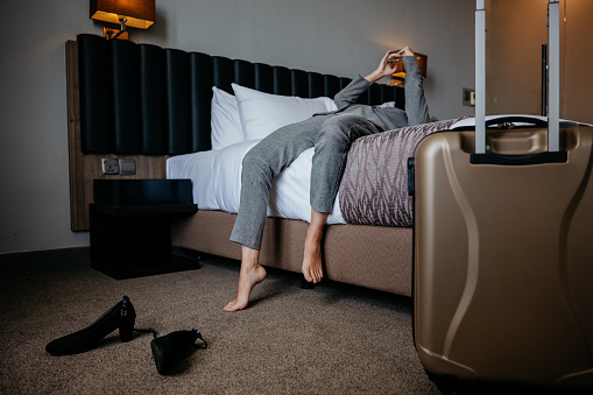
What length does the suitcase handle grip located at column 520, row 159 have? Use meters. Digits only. 0.19
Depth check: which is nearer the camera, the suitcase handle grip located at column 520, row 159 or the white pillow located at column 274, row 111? suitcase handle grip
